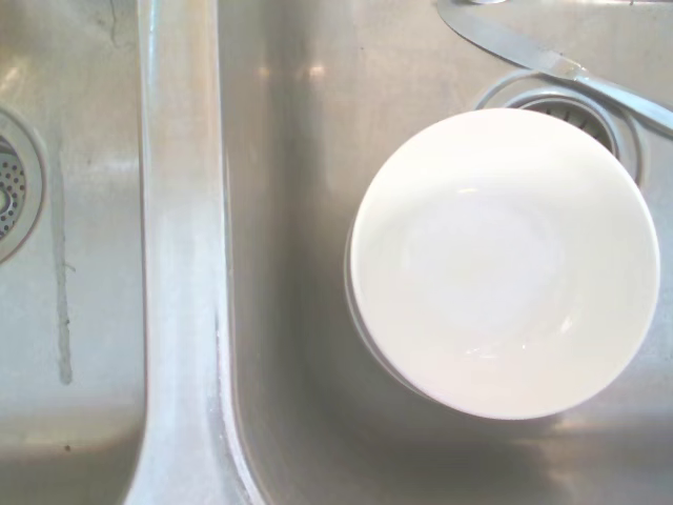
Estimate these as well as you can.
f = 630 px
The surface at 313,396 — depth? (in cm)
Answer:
39.8 centimeters
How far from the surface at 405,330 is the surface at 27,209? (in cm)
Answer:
26.5 centimeters
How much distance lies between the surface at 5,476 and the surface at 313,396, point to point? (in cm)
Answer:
19.8 centimeters
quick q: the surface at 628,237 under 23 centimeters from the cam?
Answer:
no
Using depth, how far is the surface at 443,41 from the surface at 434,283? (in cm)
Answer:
18.4 centimeters
